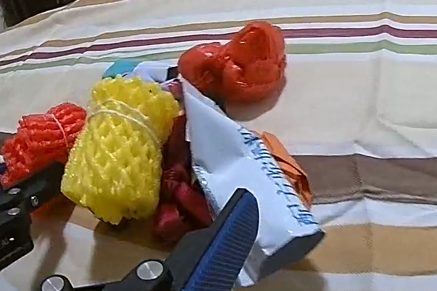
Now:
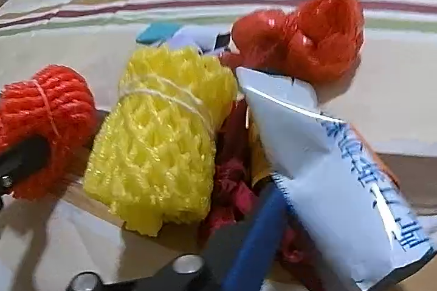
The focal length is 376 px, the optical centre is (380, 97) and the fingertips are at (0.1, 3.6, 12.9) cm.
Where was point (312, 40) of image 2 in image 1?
[241, 66]
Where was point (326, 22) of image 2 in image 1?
[251, 51]
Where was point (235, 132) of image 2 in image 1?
[177, 143]
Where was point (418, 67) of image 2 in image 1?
[333, 82]
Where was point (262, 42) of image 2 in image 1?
[201, 72]
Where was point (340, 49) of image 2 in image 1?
[263, 72]
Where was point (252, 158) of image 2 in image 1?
[192, 164]
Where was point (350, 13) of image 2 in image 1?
[270, 41]
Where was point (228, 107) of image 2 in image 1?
[170, 123]
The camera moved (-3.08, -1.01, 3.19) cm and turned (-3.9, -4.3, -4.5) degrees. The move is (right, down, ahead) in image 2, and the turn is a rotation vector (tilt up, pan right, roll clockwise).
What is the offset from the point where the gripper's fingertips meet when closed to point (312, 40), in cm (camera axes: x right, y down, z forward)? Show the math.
Same point in image 1: (241, 66)
Lens distortion: too large to triangulate
Depth by eye ≈ 18.3 cm
Right of the camera = (x − centre x) × depth / focal length = (312 − 380) × 18.3 / 376 = -3.3 cm
Down from the camera = (y − centre y) × depth / focal length = (40 − 97) × 18.3 / 376 = -2.8 cm
From the fingertips = (right, down, depth) − fingertips = (-3.3, -2.8, 18.3) − (0.1, 3.6, 12.9) = (-3.4, -6.4, 5.4) cm
Would the fingertips close on that exact spot? no
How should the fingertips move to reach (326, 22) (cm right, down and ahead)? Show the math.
Same point in image 1: (251, 51)
Lens distortion: too large to triangulate
Depth by eye ≈ 18.2 cm
Right of the camera = (x − centre x) × depth / focal length = (326 − 380) × 18.2 / 376 = -2.6 cm
Down from the camera = (y − centre y) × depth / focal length = (22 − 97) × 18.2 / 376 = -3.6 cm
From the fingertips = (right, down, depth) − fingertips = (-2.6, -3.6, 18.2) − (0.1, 3.6, 12.9) = (-2.7, -7.2, 5.3) cm
Would the fingertips close on that exact spot? no
